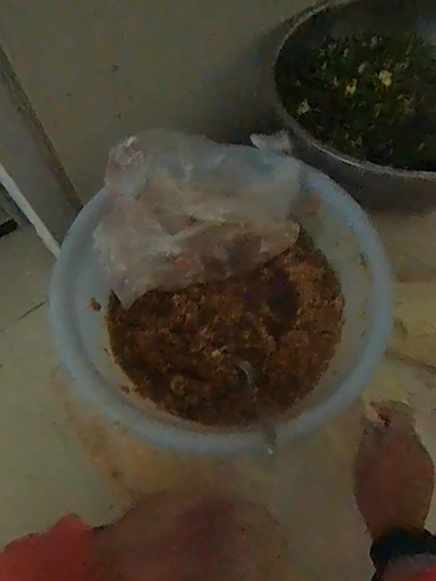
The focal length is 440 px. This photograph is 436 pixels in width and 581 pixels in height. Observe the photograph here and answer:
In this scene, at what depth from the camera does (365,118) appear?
2.110ft

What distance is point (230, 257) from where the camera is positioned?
0.527 metres

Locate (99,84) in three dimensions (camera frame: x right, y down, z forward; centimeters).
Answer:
(-14.5, -25.2, 53.9)

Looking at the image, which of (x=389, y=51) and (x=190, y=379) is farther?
(x=389, y=51)

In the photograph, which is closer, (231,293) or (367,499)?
(367,499)

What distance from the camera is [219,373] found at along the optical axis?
1.606ft

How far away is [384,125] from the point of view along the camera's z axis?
2.086 ft

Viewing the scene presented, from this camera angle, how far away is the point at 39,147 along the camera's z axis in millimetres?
537

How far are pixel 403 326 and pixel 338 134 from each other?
0.944 feet

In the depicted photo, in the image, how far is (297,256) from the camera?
0.528 m

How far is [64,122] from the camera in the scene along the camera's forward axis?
0.539m

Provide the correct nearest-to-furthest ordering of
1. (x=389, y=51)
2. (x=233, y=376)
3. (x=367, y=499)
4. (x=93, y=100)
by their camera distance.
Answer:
1. (x=367, y=499)
2. (x=233, y=376)
3. (x=93, y=100)
4. (x=389, y=51)

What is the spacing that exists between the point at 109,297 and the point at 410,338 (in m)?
0.358

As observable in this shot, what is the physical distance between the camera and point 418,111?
2.080 feet

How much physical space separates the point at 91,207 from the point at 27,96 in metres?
0.146

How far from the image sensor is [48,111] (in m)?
0.518

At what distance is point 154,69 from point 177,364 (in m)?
0.377

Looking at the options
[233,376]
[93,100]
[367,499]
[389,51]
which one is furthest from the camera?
[389,51]

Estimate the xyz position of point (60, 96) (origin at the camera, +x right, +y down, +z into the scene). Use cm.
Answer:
(-18.5, -22.7, 51.7)

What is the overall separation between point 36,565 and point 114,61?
53.0 centimetres

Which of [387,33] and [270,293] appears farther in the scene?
[387,33]

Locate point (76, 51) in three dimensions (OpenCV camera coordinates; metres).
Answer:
(-0.160, -0.271, 0.498)

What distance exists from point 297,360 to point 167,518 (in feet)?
0.684
